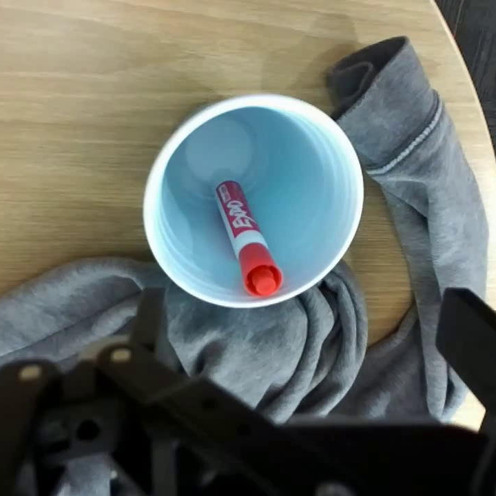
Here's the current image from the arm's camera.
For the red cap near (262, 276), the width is 1.6 cm.
